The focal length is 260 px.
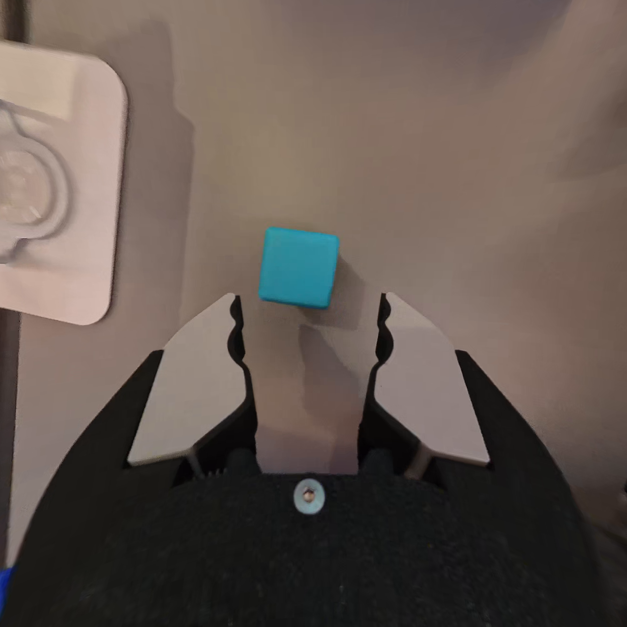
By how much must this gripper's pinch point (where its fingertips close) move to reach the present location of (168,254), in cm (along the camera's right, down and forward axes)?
(-12.9, -4.4, 9.4)

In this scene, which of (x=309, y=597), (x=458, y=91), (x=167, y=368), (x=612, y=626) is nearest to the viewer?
(x=309, y=597)

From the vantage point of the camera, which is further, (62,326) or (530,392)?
(62,326)

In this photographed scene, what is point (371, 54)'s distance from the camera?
200mm

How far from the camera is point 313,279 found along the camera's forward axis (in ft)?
0.479

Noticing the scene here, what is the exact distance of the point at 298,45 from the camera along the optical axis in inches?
8.02

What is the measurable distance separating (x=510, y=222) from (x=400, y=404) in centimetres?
21.4

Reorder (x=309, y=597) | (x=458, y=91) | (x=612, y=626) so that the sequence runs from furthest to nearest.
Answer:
(x=612, y=626), (x=458, y=91), (x=309, y=597)

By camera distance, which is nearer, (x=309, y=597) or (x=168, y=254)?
(x=309, y=597)

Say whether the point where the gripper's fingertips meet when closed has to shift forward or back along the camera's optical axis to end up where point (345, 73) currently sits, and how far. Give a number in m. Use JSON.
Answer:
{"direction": "forward", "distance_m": 0.060}

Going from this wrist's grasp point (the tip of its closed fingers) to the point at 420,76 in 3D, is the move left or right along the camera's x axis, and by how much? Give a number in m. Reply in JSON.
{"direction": "right", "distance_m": 0.083}

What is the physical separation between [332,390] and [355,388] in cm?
2.1

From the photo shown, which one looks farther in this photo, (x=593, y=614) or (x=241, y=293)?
(x=241, y=293)

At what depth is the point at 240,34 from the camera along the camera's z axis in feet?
0.677

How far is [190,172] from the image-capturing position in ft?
0.739

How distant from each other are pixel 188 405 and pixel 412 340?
7.4 centimetres

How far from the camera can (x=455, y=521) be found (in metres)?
0.046

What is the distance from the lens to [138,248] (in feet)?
0.785

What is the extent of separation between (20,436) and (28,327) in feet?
0.397

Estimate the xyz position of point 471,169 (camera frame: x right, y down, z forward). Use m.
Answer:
(0.123, -0.112, 0.206)

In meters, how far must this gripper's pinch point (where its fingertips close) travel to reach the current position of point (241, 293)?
0.113

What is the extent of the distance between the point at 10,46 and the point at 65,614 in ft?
1.274

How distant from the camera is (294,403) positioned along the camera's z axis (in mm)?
245

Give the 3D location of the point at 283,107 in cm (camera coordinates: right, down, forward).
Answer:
(-2.4, -16.6, 21.1)

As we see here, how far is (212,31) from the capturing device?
0.208 m

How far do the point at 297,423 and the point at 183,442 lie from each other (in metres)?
0.201

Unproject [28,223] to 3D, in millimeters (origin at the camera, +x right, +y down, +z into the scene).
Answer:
(-253, -80, 234)
